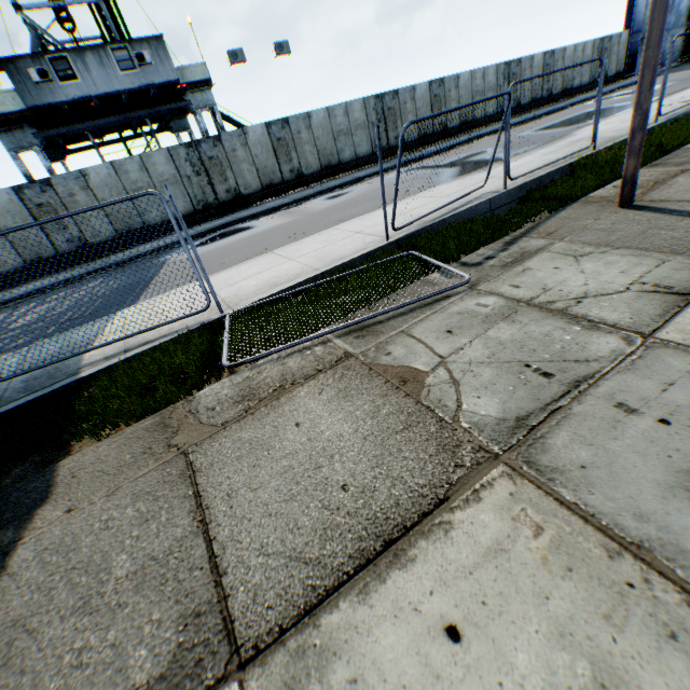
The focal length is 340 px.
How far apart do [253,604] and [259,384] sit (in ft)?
7.47

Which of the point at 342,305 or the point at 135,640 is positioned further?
the point at 342,305

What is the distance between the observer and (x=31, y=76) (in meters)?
15.0

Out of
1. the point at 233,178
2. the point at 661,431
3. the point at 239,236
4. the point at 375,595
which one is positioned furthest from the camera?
the point at 233,178

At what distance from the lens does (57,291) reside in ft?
41.0

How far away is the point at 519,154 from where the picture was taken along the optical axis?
484 inches

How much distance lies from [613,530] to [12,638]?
3.76m

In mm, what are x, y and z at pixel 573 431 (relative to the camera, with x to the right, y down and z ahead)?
(1660, 632, 2512)

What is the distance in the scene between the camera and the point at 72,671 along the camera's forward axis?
1989mm

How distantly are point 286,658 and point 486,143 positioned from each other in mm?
21994

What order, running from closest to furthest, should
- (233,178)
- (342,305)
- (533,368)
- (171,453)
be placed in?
1. (533,368)
2. (171,453)
3. (342,305)
4. (233,178)

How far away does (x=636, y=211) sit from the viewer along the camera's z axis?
5570 mm

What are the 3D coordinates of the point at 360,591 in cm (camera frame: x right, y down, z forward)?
(9, 141, 198)

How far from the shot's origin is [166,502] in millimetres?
2859

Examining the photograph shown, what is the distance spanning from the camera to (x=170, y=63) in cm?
1745

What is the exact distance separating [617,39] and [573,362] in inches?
1606

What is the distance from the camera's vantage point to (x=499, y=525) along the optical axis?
2096mm

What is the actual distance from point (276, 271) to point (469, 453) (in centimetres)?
604

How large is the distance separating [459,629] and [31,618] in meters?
2.76

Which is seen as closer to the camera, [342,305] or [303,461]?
[303,461]

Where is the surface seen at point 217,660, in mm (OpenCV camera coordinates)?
(-691, 1707, 1867)

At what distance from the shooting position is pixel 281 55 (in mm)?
19438

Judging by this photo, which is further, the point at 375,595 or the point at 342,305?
the point at 342,305
